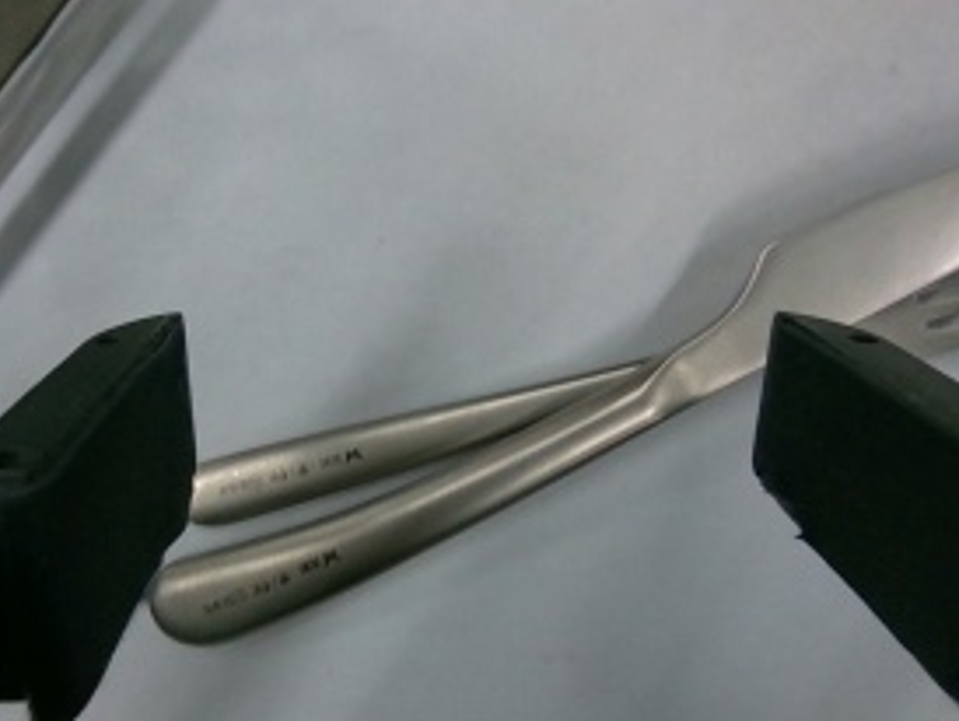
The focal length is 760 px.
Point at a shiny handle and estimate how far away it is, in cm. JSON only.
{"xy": [229, 589], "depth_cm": 15.1}
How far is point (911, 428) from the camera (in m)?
0.073
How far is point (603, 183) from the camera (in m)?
0.161
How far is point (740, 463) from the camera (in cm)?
15.7
